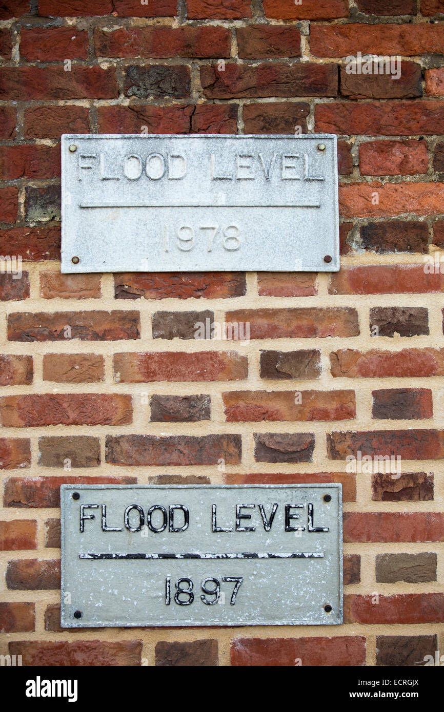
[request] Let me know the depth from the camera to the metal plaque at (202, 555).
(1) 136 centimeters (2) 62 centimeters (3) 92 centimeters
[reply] 1
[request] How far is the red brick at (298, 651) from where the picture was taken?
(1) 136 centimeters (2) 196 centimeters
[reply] 1
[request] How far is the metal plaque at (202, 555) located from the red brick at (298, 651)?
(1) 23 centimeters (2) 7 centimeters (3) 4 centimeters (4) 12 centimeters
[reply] 1
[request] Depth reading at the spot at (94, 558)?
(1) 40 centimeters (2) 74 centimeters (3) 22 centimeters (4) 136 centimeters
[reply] 4
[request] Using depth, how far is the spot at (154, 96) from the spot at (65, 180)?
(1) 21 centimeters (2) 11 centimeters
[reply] 1
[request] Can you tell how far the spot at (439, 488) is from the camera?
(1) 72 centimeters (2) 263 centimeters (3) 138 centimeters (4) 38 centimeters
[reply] 3
